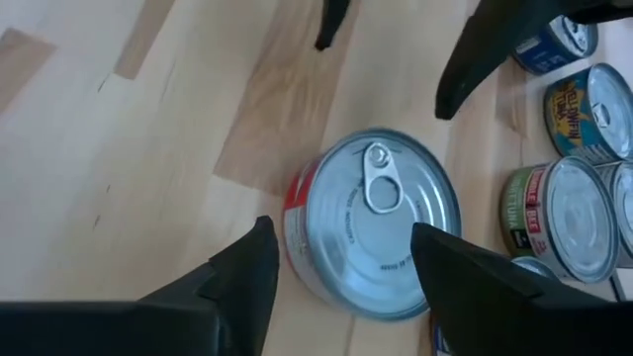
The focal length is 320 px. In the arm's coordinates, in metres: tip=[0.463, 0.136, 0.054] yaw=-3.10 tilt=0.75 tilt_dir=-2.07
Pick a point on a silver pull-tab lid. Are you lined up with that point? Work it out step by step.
Silver pull-tab lid: pixel (379, 166)
Where the gripper would land if lowered vertically: (326, 238)
Error right in the image ≈ 0.025 m
Error up in the image ≈ 0.033 m
Image right, in the arm's axes = (cos(yaw), sin(yaw)) = (cos(-3.10), sin(-3.10)) = (-0.999, -0.042)
Image up, in the arm's axes = (-sin(yaw), cos(yaw)) = (0.042, -0.999)
Move = error right × image right + error up × image up = 0.025 × (-0.999, -0.042) + 0.033 × (0.042, -0.999) = (-0.024, -0.034) m
New position = tip + move = (0.463, 0.136) + (-0.024, -0.034) = (0.439, 0.102) m
Length of the move = √((-0.024)² + (-0.034)²) = 0.042 m
Lined up (within 0.02 m)? 0.042 ≥ 0.02, so no
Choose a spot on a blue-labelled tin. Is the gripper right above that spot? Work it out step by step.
Blue-labelled tin: pixel (564, 44)
Where the gripper would land if lowered vertically: (326, 238)
Error right in the image ≈ 0.206 m
Error up in the image ≈ 0.159 m
Image right, in the arm's axes = (cos(yaw), sin(yaw)) = (cos(-3.10), sin(-3.10)) = (-0.999, -0.042)
Image up, in the arm's axes = (-sin(yaw), cos(yaw)) = (0.042, -0.999)
Move = error right × image right + error up × image up = 0.206 × (-0.999, -0.042) + 0.159 × (0.042, -0.999) = (-0.199, -0.167) m
New position = tip + move = (0.463, 0.136) + (-0.199, -0.167) = (0.264, -0.031) m
Length of the move = √((-0.199)² + (-0.167)²) = 0.260 m
Lined up (within 0.02 m)? 0.260 ≥ 0.02, so no
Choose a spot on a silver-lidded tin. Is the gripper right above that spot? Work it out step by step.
Silver-lidded tin: pixel (616, 173)
Where the gripper would land if lowered vertically: (326, 238)
Error right in the image ≈ 0.255 m
Error up in the image ≈ 0.060 m
Image right, in the arm's axes = (cos(yaw), sin(yaw)) = (cos(-3.10), sin(-3.10)) = (-0.999, -0.042)
Image up, in the arm's axes = (-sin(yaw), cos(yaw)) = (0.042, -0.999)
Move = error right × image right + error up × image up = 0.255 × (-0.999, -0.042) + 0.060 × (0.042, -0.999) = (-0.252, -0.071) m
New position = tip + move = (0.463, 0.136) + (-0.252, -0.071) = (0.211, 0.065) m
Length of the move = √((-0.252)² + (-0.071)²) = 0.262 m
Lined up (within 0.02 m)? 0.262 ≥ 0.02, so no
